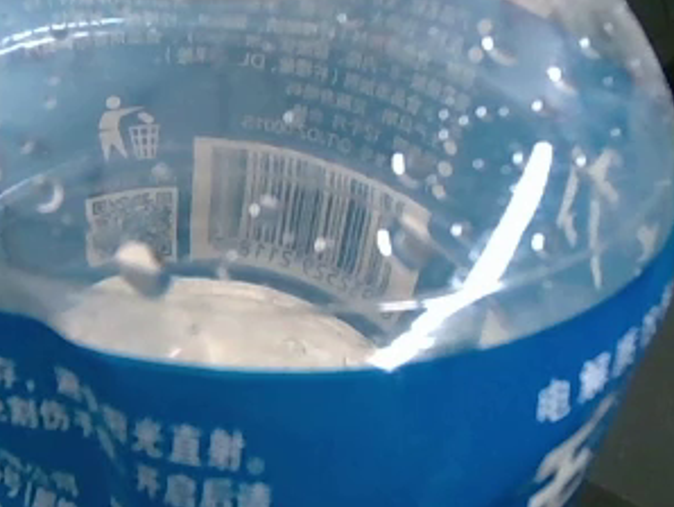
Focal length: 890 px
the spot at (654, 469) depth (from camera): 0.508 meters
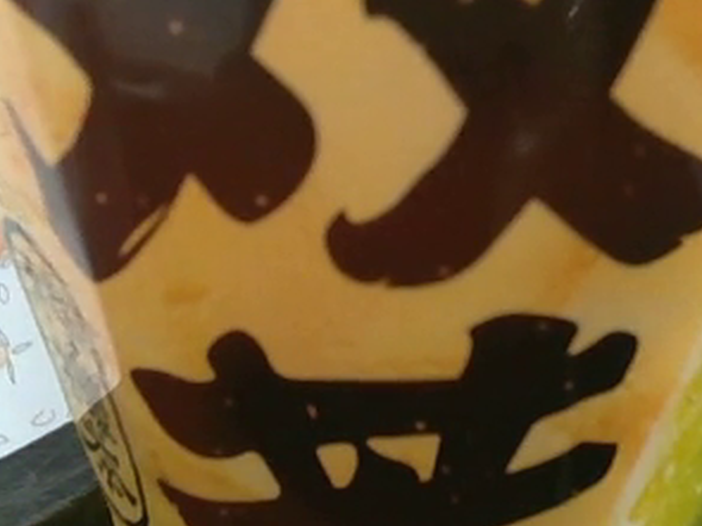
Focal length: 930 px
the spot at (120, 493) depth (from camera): 0.077 meters
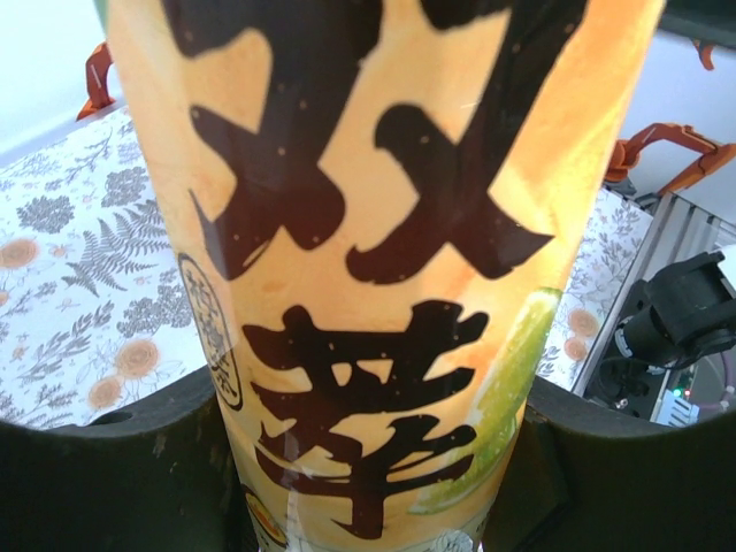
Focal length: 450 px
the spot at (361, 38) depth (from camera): 0.043 meters
